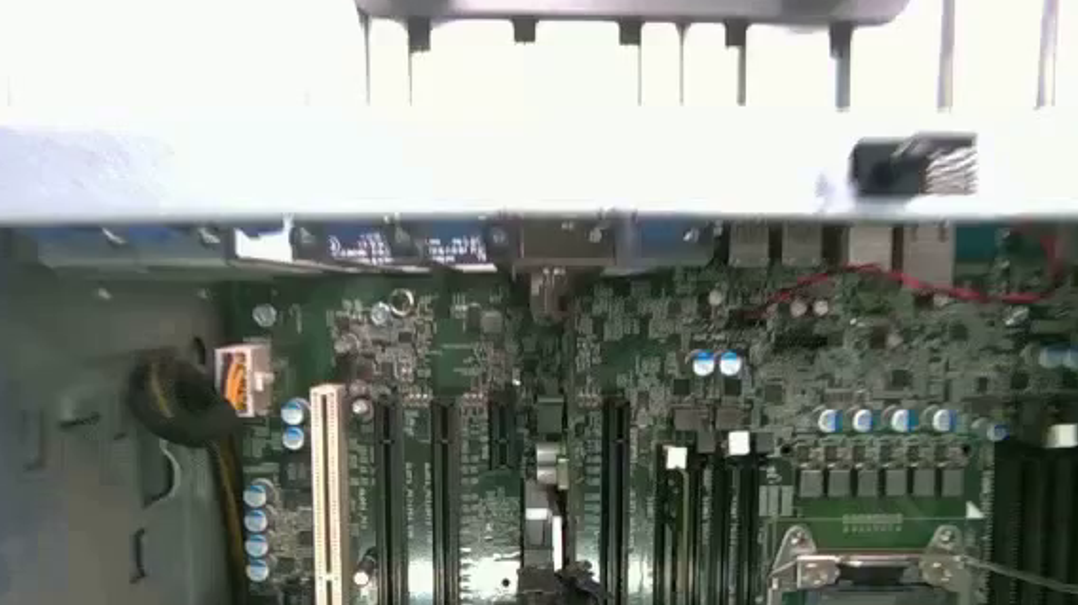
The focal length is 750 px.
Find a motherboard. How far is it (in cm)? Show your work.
Pixel: (748, 429)
Endpoints: (244, 469), (996, 477)
Size in pixels = √((996 - 244)² + (477 - 469)²) = 752 px
Real size ≈ 27.6 cm
Depth = focal length · real size / size in pixels = 750 · 27.6 / 752 = 27.5 cm
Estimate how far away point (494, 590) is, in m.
0.276
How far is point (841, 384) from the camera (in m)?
0.270
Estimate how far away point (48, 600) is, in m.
0.174
